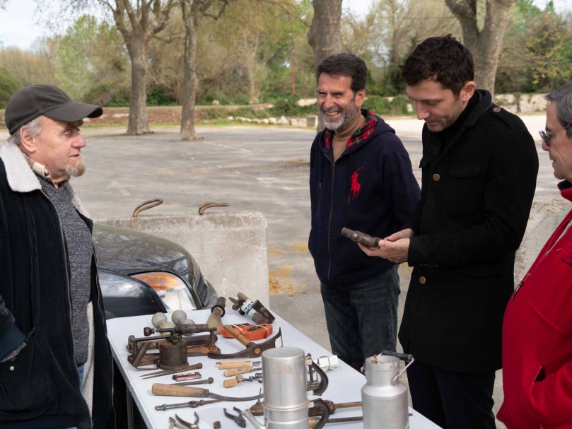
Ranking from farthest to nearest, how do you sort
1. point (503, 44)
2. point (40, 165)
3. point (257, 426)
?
point (503, 44) > point (40, 165) > point (257, 426)

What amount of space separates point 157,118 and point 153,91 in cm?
792

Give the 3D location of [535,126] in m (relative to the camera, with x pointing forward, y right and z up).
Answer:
(30.96, 11.30, 4.00)

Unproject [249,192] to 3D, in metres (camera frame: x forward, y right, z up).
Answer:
(14.67, -0.80, 0.48)

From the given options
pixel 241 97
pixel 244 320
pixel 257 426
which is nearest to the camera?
pixel 257 426

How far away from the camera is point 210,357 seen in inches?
118

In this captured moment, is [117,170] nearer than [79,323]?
No

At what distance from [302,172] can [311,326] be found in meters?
11.5

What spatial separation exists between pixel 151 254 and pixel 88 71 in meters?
62.3

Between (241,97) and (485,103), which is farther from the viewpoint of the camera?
(241,97)

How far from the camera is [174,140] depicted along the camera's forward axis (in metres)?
31.2

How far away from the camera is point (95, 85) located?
60.2 meters

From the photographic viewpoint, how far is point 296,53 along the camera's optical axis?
68.8 meters

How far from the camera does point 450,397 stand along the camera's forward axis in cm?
272

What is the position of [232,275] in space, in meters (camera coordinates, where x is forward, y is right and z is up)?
(6.19, -0.49, -0.56)

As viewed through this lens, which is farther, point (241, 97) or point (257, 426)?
point (241, 97)

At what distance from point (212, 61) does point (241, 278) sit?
53.2 metres

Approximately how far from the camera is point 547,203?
20.1 feet

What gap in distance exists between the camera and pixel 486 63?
17.2 meters

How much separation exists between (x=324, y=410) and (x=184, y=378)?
70 cm

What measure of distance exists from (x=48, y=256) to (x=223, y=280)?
377 cm

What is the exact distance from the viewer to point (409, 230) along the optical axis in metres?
3.00

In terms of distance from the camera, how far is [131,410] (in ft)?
11.5
